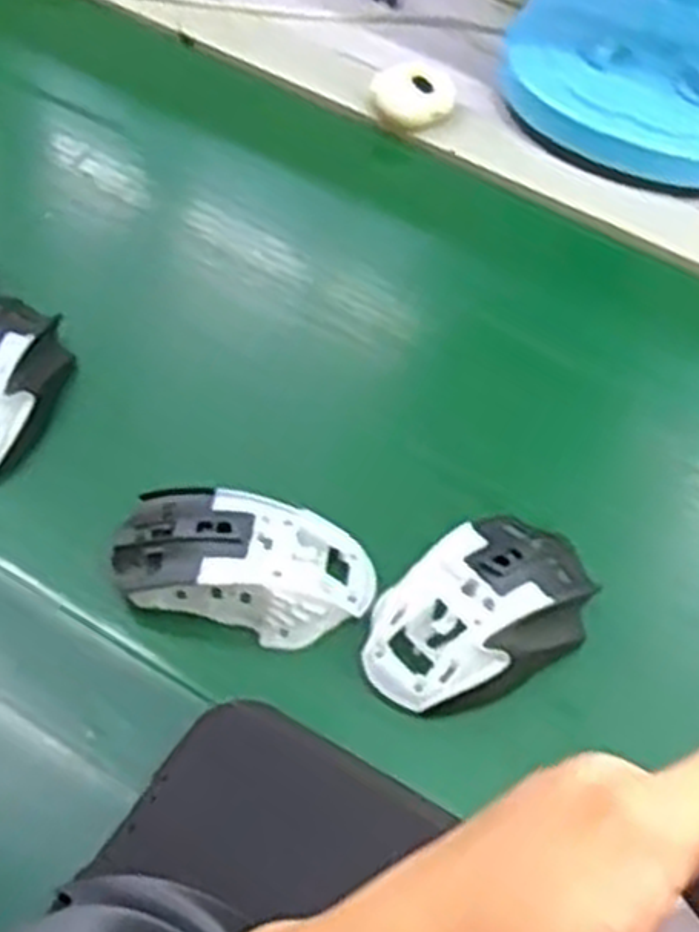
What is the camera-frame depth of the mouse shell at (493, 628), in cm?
51.6
